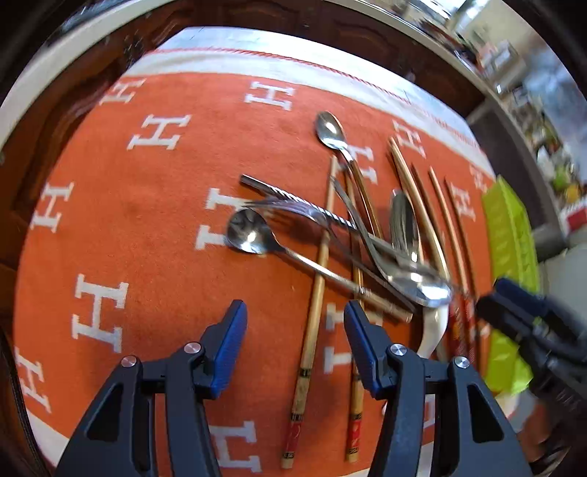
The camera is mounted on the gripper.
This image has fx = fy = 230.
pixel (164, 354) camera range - 4.1 inches.
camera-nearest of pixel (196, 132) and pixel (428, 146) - Pixel (196, 132).
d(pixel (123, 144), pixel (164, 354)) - 6.5 inches.
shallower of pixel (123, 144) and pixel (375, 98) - Pixel (123, 144).
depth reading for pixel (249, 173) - 6.0 inches.
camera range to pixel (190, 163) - 5.7 inches.
